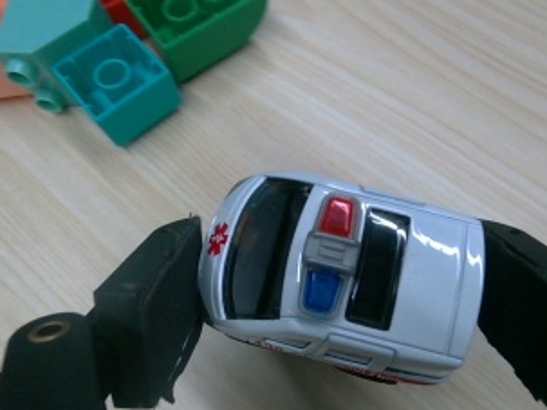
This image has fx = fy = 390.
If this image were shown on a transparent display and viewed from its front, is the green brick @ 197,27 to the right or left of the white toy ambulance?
left
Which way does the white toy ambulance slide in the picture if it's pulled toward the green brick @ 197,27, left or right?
left
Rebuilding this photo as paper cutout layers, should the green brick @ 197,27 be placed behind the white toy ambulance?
yes
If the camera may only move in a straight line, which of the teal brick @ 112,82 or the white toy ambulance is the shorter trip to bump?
the white toy ambulance
